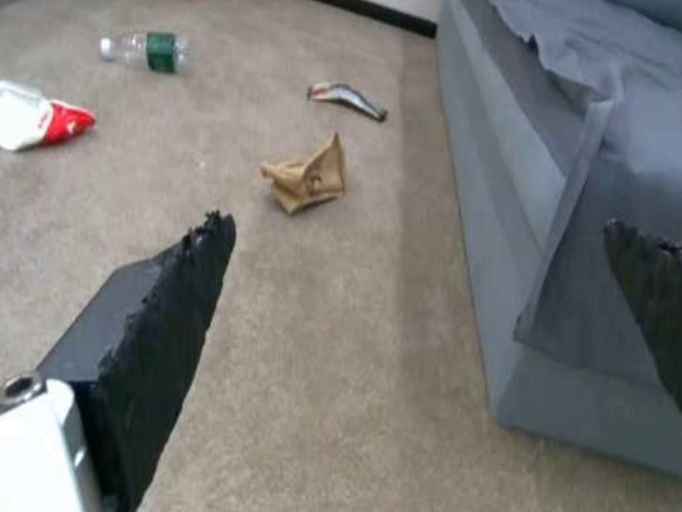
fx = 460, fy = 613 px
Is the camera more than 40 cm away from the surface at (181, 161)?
yes
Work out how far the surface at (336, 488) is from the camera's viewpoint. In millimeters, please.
470 mm
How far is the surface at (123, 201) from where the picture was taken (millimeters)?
721 mm
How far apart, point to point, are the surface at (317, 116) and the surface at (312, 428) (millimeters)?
685 mm
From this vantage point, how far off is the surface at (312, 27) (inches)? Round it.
61 in
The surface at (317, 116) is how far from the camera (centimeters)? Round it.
108 cm
